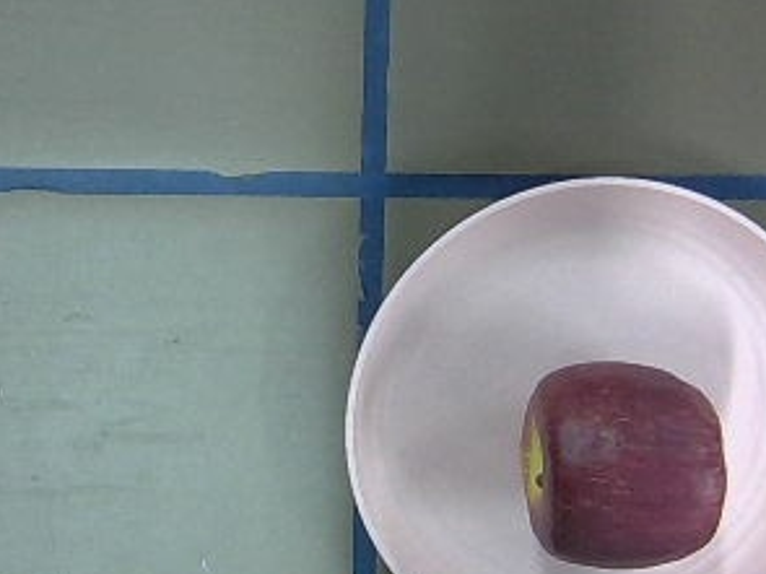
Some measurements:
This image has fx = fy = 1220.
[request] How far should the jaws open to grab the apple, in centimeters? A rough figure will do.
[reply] 7 cm
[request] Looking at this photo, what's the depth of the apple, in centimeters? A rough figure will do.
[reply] 42 cm
